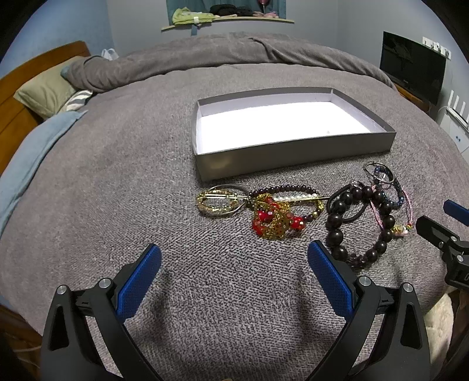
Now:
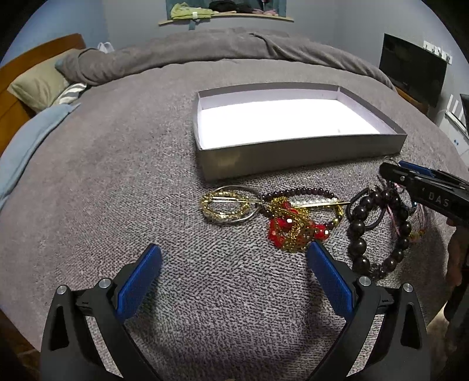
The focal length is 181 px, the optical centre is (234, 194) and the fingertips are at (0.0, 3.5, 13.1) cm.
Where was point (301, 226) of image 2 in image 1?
[279, 217]
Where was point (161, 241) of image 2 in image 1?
[163, 230]
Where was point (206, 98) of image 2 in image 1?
[205, 106]
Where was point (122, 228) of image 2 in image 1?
[131, 221]
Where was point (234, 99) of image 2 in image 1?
[232, 106]
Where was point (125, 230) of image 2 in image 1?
[133, 222]
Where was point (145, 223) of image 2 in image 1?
[150, 217]
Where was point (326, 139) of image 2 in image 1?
[314, 140]
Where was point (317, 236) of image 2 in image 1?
[294, 226]
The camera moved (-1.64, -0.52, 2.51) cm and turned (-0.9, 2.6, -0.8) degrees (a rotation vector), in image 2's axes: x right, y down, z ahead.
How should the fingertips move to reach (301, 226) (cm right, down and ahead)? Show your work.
Same point in image 1: (279, 217)
Lens distortion: too large to triangulate
Depth by eye ~ 11.8 cm
Right of the camera ~ 4.6 cm
Down from the camera ~ 2.2 cm
Offset = (right, down, depth) - fingertips = (4.6, 2.2, 11.8) - (0.0, 3.5, 13.1) = (4.6, -1.3, -1.3) cm
If I closed now, would that point be between the fingertips? maybe
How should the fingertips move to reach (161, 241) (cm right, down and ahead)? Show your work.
Same point in image 1: (163, 230)
Lens distortion: too large to triangulate
Depth by eye ~ 12.1 cm
Right of the camera ~ -5.3 cm
Down from the camera ~ 3.5 cm
Offset = (right, down, depth) - fingertips = (-5.3, 3.5, 12.1) - (0.0, 3.5, 13.1) = (-5.3, 0.0, -1.0) cm
If I closed now, would that point be between the fingertips? no
